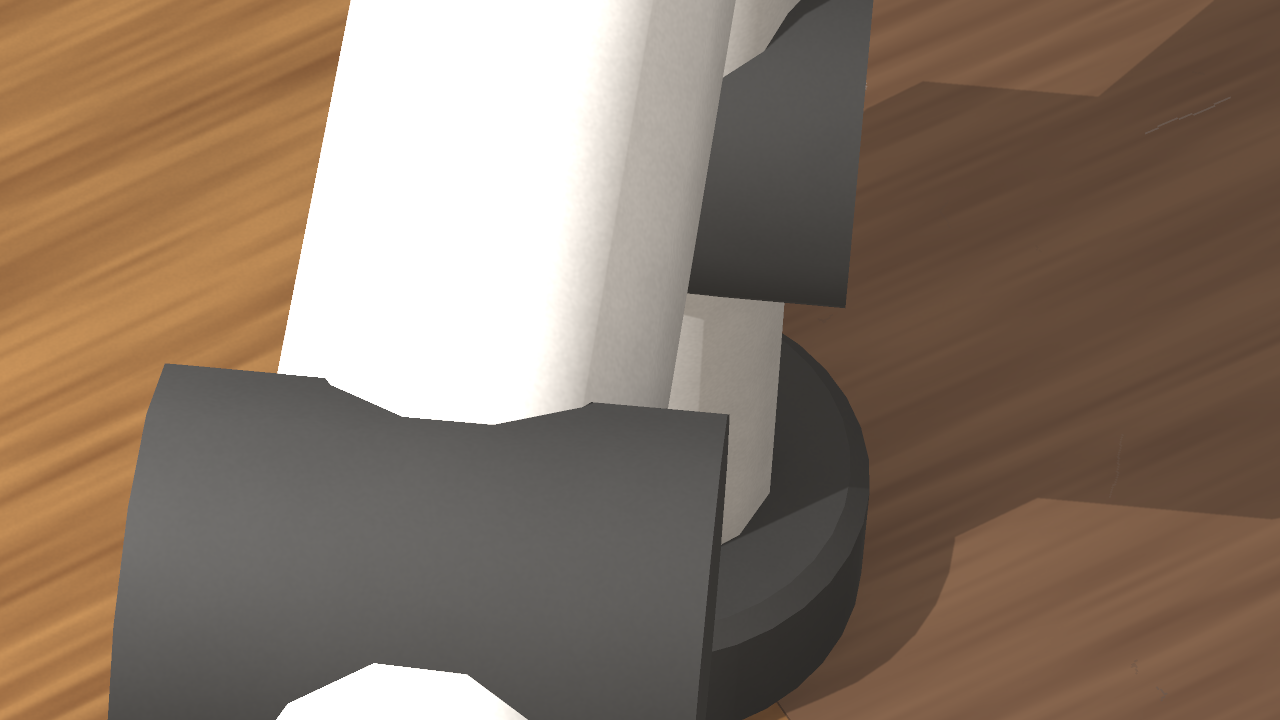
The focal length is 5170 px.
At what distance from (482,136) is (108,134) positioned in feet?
1.383

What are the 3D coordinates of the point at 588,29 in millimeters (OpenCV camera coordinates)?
(-7, -45, 699)

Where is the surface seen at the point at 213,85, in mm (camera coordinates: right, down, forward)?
(-92, -59, 1112)

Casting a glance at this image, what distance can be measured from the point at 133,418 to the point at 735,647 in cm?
14.7

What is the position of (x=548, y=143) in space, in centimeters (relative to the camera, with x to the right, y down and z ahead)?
(-1.2, -2.9, 69.1)

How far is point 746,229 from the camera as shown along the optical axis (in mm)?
898

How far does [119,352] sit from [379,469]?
0.405m

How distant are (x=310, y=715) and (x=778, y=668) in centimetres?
35.1

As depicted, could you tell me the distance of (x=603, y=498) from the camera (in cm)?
66.5

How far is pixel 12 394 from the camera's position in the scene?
3.471ft

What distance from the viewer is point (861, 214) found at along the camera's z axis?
109.3cm

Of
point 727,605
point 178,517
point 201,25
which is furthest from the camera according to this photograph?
point 201,25

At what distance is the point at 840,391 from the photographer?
40.26 inches

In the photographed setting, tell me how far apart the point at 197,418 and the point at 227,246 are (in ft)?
1.360

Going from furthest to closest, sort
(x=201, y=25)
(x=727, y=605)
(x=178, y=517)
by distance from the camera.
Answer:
(x=201, y=25) → (x=727, y=605) → (x=178, y=517)

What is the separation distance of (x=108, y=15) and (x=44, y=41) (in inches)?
0.61

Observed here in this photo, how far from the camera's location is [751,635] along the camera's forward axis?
986mm

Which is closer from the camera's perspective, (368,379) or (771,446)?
(368,379)

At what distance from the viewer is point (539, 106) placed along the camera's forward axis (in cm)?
69.3

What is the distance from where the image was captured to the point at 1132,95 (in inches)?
43.92

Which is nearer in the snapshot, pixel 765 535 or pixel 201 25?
pixel 765 535

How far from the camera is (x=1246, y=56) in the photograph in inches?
44.23
